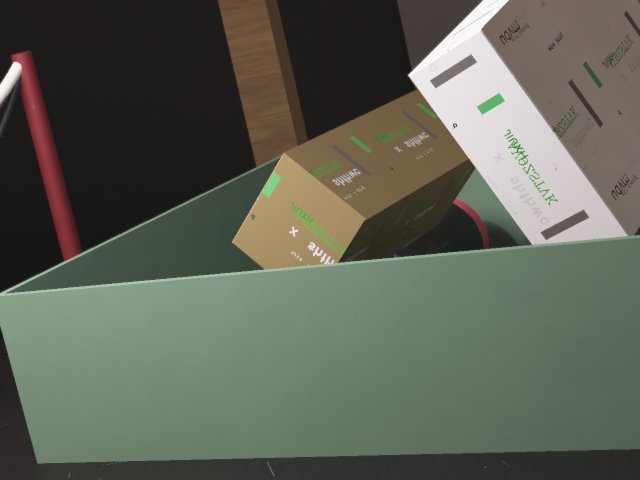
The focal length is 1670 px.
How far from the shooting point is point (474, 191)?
1367 mm

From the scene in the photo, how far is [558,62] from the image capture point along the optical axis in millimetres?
1030

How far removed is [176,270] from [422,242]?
0.194 meters

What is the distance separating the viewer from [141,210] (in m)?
4.943

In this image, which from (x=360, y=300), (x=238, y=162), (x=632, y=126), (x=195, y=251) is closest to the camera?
(x=360, y=300)

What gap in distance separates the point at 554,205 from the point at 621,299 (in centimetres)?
13.0

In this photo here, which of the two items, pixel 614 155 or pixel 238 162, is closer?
pixel 614 155

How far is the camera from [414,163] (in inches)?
43.10

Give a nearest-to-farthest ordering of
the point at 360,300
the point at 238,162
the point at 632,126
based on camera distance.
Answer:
the point at 360,300 < the point at 632,126 < the point at 238,162

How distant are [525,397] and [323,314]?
5.21 inches

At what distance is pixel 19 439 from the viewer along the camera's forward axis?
1206mm

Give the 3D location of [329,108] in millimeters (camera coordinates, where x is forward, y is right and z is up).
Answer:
(5383, 31, 425)

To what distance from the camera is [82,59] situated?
4806mm

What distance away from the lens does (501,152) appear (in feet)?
3.332

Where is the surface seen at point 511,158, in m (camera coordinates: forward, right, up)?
(1.014, 0.117, 0.050)

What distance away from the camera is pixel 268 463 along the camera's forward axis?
1033 millimetres

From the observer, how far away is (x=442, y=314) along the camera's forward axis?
3.133 feet

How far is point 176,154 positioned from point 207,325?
4.008 m

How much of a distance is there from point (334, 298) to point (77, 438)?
0.235 metres

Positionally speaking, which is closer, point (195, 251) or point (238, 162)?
point (195, 251)

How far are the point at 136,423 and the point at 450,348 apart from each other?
0.788 ft

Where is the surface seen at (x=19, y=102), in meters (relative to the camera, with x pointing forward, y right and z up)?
(4.682, -0.844, 0.386)
